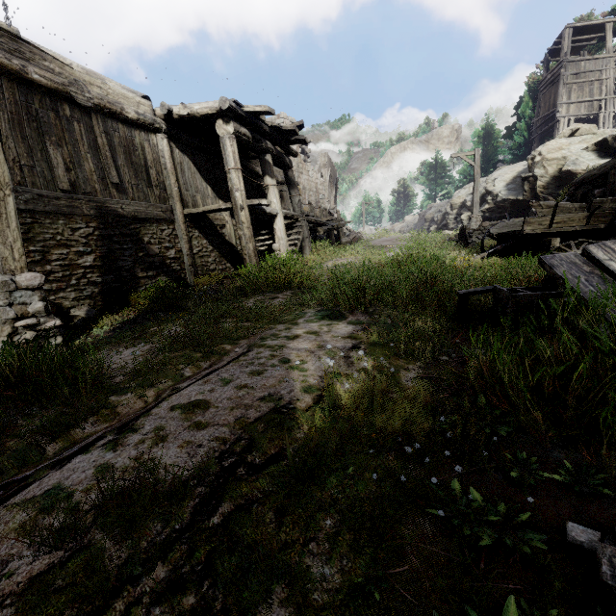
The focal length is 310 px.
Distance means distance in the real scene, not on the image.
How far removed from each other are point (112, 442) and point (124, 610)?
1.26 metres

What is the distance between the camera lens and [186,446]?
2014 mm

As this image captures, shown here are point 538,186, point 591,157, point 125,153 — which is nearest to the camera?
point 125,153

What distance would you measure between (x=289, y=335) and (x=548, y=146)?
71.6 feet

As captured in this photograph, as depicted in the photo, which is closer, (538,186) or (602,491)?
(602,491)

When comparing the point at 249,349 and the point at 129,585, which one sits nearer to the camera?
the point at 129,585

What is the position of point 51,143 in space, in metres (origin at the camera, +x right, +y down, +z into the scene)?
(-5.13, -3.28, 6.16)

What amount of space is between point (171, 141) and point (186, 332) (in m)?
7.88

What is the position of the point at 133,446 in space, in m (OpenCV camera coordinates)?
(-1.19, 0.94, 2.09)

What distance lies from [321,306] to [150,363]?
2.70 metres

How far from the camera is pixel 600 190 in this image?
10.8 metres

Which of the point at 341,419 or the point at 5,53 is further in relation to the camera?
the point at 5,53

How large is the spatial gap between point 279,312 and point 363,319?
133 cm

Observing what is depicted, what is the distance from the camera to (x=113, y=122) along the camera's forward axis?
763 centimetres

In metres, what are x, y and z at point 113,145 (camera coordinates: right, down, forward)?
(-4.78, -3.97, 7.55)

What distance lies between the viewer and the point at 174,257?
8.96 m

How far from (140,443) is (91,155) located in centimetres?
756

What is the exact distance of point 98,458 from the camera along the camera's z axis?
2008 millimetres

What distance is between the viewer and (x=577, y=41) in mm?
23000

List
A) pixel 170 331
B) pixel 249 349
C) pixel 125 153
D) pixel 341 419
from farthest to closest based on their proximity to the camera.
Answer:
pixel 125 153, pixel 170 331, pixel 249 349, pixel 341 419

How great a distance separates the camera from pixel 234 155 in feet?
27.8

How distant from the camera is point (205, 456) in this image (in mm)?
1886

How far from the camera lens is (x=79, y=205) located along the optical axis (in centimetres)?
653
